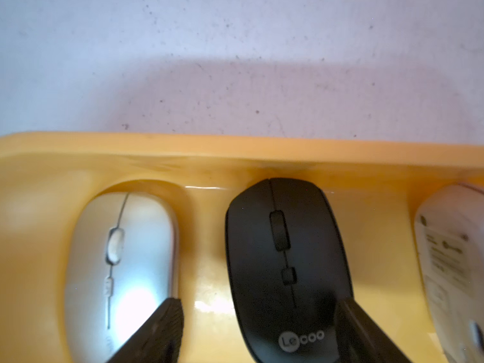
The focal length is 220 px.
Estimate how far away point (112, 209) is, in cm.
11.3
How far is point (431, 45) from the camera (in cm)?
11.9
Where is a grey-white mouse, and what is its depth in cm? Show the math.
Position in the image: (121, 263)
Edges: (66, 285), (176, 286)
Size in the image = √((176 - 66)² + (286 - 285)²) = 110 px
Real size ≈ 5.6 cm
Distance = focal length × real size / size in the image = 220 × 5.6 / 110 = 11.2 cm
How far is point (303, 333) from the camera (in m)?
0.089
